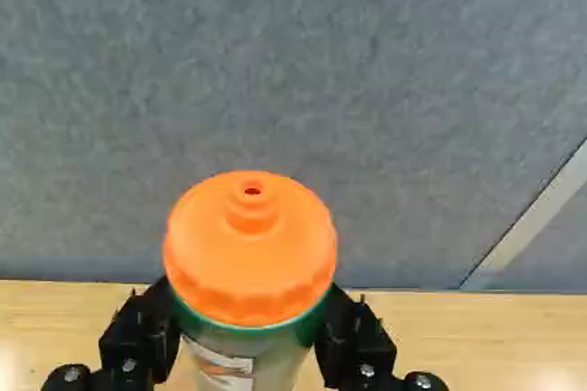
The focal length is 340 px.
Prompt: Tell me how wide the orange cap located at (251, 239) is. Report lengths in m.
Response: around 0.064 m

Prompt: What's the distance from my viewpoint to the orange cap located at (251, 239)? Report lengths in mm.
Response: around 118 mm

